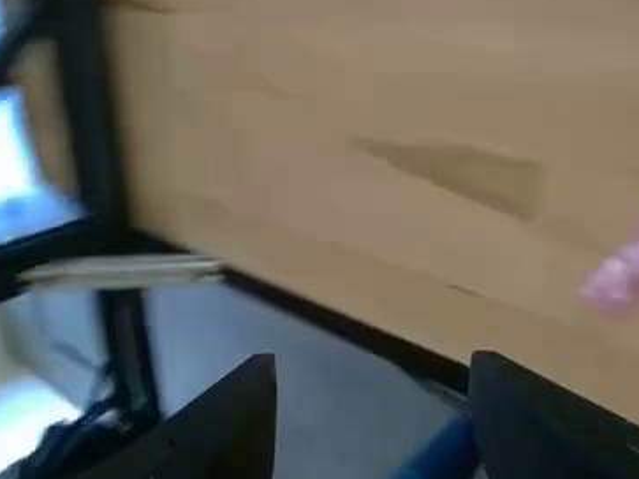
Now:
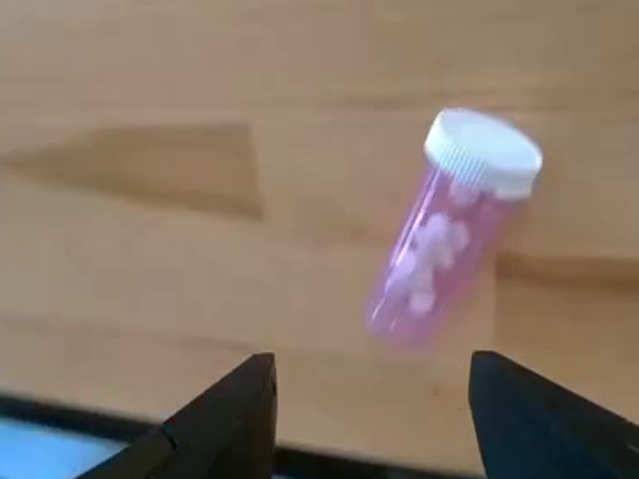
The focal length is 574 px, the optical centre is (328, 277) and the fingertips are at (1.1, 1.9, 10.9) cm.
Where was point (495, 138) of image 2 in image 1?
out of view
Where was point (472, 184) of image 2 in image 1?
out of view
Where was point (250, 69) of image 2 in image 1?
[558, 136]
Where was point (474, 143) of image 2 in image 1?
out of view
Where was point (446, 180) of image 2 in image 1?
out of view
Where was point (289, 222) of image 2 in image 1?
[545, 227]
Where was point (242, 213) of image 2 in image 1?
[516, 215]
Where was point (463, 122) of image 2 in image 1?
out of view
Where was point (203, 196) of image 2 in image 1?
[496, 198]
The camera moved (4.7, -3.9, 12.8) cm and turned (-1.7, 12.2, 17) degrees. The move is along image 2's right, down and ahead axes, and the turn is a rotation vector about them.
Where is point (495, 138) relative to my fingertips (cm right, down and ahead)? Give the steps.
In image 1: out of view, so can't triangulate
Depth by eye: about 13.3 cm
Right of the camera = (x - centre x) * depth / focal length = (495 - 328) * 13.3 / 574 = 3.9 cm
Down from the camera = (y - centre y) * depth / focal length = (138 - 277) * 13.3 / 574 = -3.2 cm
From the fingertips = (right, down, depth) - fingertips = (3.9, -3.2, 13.3) - (1.1, 1.9, 10.9) = (2.8, -5.1, 2.4) cm
Between the fingers? no
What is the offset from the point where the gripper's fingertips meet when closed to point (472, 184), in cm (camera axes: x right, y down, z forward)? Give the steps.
In image 1: out of view, so can't triangulate
Depth by eye: about 12.6 cm
Right of the camera = (x - centre x) * depth / focal length = (472 - 328) * 12.6 / 574 = 3.2 cm
Down from the camera = (y - centre y) * depth / focal length = (184 - 277) * 12.6 / 574 = -2.0 cm
From the fingertips = (right, down, depth) - fingertips = (3.2, -2.0, 12.6) - (1.1, 1.9, 10.9) = (2.1, -3.9, 1.7) cm
Between the fingers? no
